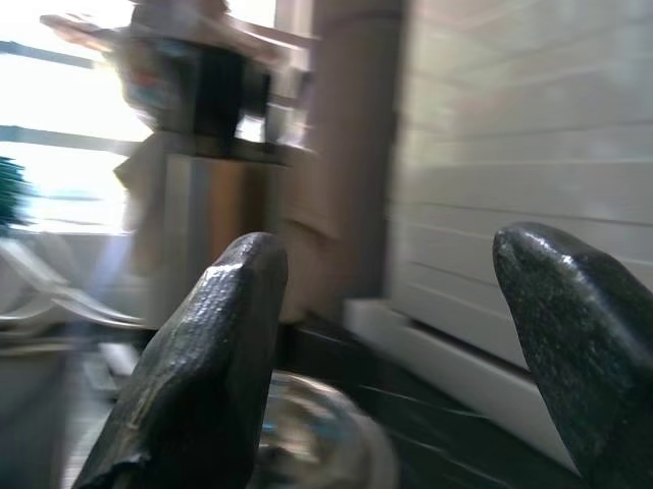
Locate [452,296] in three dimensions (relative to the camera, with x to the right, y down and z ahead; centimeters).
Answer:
(15.4, 7.3, 48.4)

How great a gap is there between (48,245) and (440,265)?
493 mm

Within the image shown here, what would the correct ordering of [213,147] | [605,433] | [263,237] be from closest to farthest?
[605,433] → [263,237] → [213,147]

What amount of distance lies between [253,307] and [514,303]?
0.185 ft

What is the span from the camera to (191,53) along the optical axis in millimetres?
387

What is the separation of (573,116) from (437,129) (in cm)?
16.5

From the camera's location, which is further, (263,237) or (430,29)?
(430,29)

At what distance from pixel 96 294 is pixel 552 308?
0.547 m

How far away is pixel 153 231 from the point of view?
16.90 inches

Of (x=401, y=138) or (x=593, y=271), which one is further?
(x=401, y=138)

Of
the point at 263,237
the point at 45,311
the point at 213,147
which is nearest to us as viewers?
the point at 263,237

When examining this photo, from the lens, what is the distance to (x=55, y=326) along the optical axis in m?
0.505

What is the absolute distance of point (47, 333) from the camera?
19.30 inches

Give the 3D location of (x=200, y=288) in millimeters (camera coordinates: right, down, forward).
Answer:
(-21, 9, 67)

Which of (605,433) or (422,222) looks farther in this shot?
(422,222)

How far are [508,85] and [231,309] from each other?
1.528 ft

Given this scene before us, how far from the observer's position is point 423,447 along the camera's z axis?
345 mm

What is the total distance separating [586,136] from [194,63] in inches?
15.01

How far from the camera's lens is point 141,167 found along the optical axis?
43.5 cm

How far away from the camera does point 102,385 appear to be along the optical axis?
1.249 ft

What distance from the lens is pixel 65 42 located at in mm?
440

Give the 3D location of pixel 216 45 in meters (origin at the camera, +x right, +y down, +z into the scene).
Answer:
(-0.105, -0.186, 0.388)

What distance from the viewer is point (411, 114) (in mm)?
540
